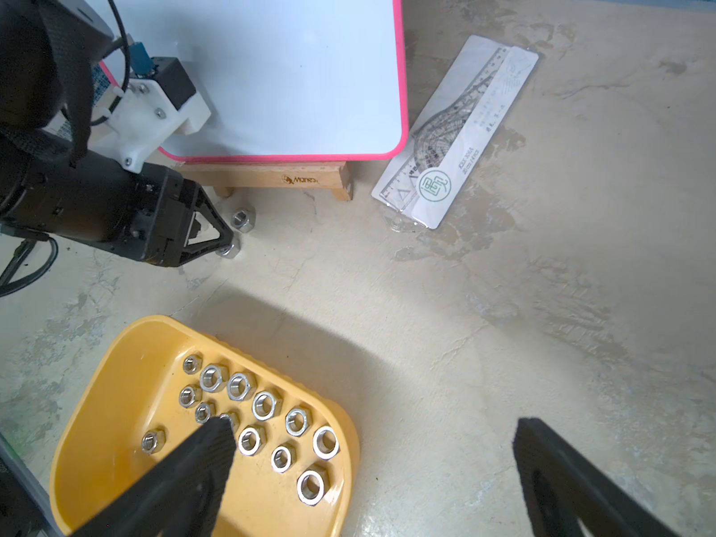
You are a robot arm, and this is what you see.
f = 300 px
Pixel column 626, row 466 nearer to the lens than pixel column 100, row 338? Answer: Yep.
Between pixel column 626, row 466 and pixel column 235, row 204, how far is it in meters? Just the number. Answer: 0.437
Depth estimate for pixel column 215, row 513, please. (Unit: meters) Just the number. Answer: 0.091
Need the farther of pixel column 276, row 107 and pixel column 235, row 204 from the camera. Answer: pixel column 235, row 204
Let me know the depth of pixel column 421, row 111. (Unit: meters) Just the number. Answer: 0.336
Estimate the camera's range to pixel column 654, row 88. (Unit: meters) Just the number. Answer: 0.276
